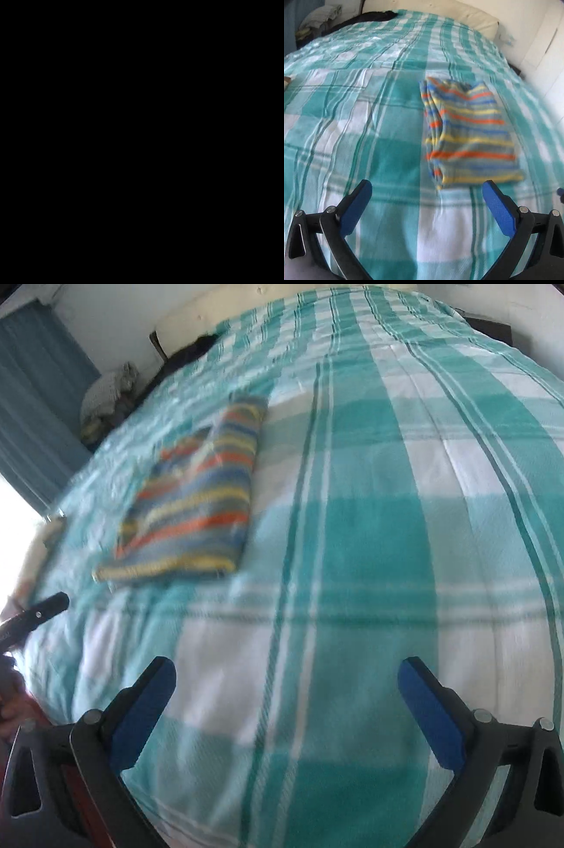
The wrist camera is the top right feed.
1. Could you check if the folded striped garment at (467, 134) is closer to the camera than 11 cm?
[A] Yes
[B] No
[B]
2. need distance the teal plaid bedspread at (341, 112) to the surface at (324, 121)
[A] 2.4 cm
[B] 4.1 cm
[B]
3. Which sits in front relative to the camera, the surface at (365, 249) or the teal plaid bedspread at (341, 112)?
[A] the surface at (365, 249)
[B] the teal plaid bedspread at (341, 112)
[A]
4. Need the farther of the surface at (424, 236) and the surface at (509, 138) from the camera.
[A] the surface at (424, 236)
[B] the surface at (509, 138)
[B]
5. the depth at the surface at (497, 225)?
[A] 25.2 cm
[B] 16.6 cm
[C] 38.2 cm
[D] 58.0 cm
[B]
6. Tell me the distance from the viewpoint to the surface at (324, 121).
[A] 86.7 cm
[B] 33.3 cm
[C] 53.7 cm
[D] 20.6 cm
[D]
